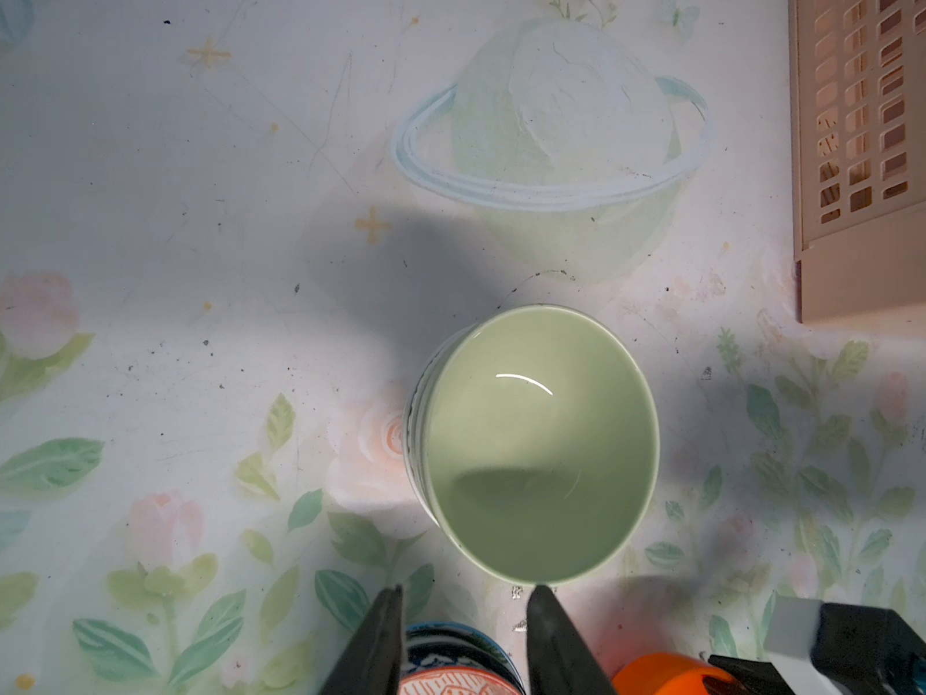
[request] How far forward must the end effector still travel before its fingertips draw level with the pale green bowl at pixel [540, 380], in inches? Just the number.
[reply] 6.7
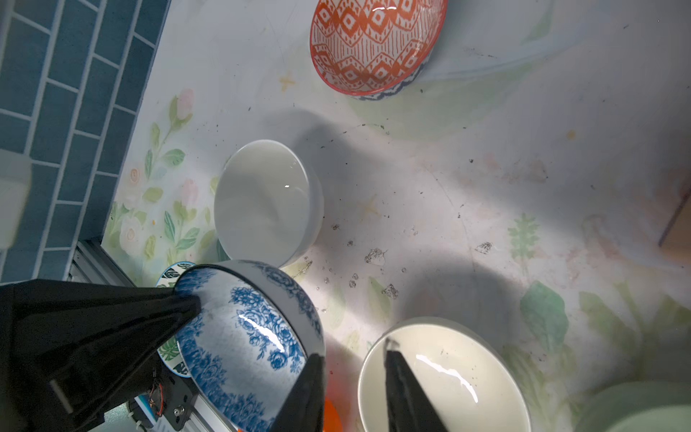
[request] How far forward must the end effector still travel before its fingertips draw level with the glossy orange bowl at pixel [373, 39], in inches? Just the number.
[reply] 9.5
